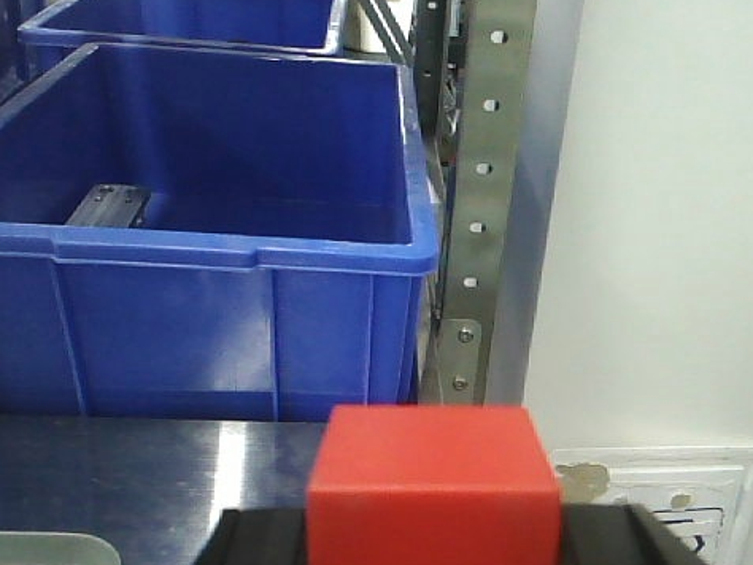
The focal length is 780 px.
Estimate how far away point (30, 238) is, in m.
0.479
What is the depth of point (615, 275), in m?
0.778
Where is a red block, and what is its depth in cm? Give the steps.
Location: (436, 503)
Endpoints: (308, 556), (556, 556)
Size in the image = 556 − 308 = 248 px
True size ≈ 3.2 cm
Depth = focal length × true size ÷ size in the image = 780 × 3.2 ÷ 248 = 10.1 cm
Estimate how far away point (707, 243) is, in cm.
77.4
